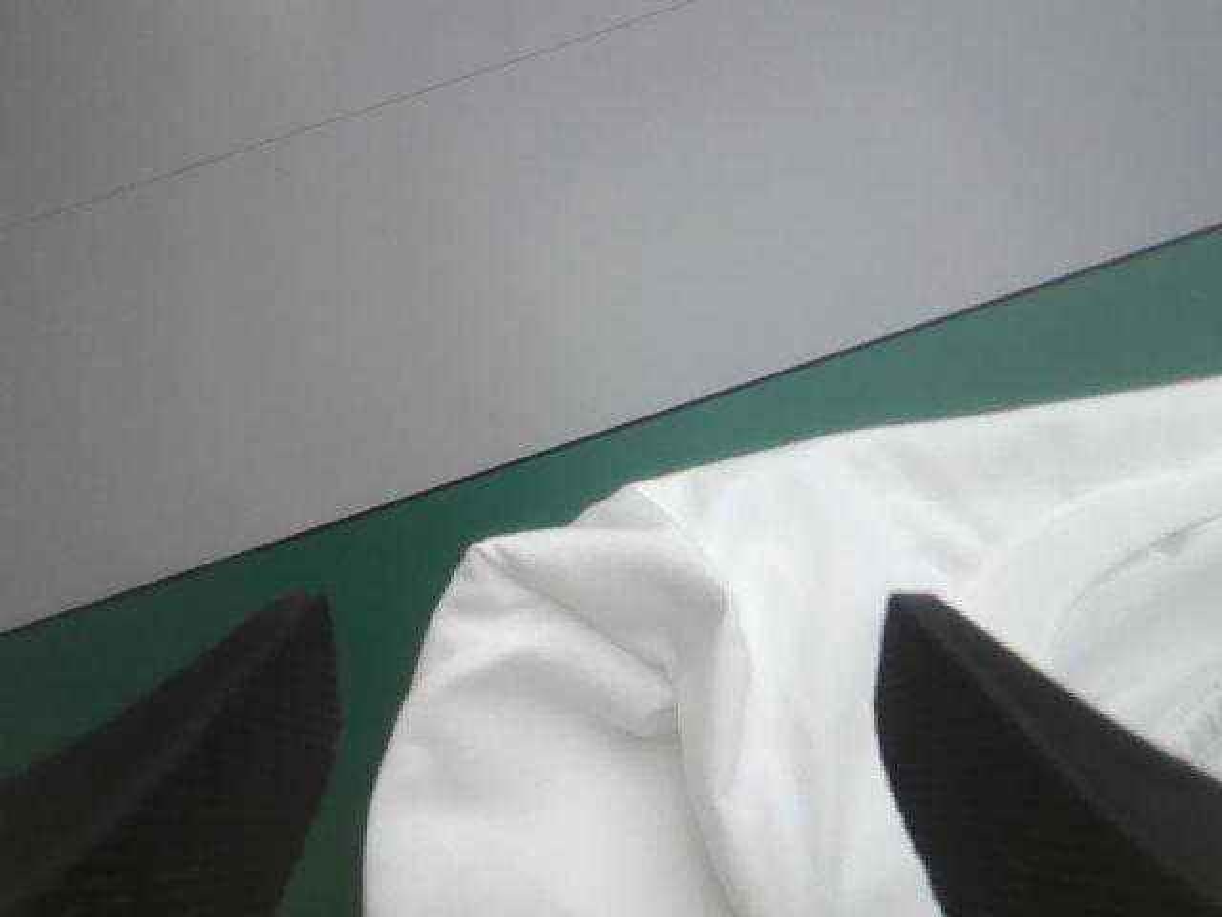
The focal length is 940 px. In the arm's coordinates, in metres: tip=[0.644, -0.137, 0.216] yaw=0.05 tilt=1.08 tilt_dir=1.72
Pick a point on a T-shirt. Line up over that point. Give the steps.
T-shirt: pixel (634, 730)
Spot straight below the gripper: (714, 907)
Offset right in the picture ≈ -0.016 m
Offset up in the picture ≈ 0.040 m
Picture right, in the arm's axes = (cos(yaw), sin(yaw)) = (cos(0.05), sin(0.05)) = (0.999, 0.050)
Picture up, in the arm's axes = (-sin(yaw), cos(yaw)) = (-0.050, 0.999)
Move = offset right * picture right + offset up * picture up = -0.016 * (0.999, 0.050) + 0.040 * (-0.050, 0.999) = (-0.018, 0.039) m
Goal = tip + move = (0.644, -0.137) + (-0.018, 0.039) = (0.626, -0.098) m
Length of the move = sqrt((-0.018)^2 + 0.039^2) = 0.043 m
Already lined up (within 0.02 m)? 0.043 >= 0.02, so no
